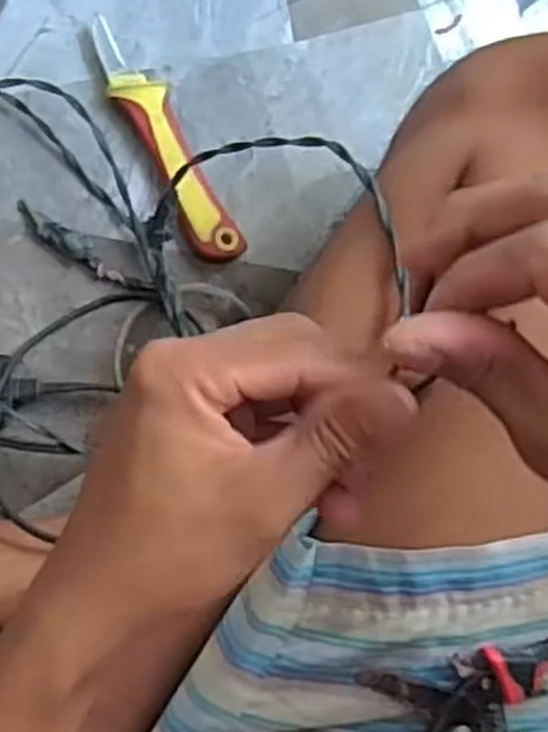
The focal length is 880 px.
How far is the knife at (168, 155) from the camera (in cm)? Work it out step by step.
Edges: (96, 18), (231, 262)
True size parallel to the image plane ≈ 17.0 cm
Size in the image = √((231 - 96)² + (262 - 18)²) = 279 px
Distance = focal length · true size / size in the image = 880 · 17.0 / 279 = 53.6 cm
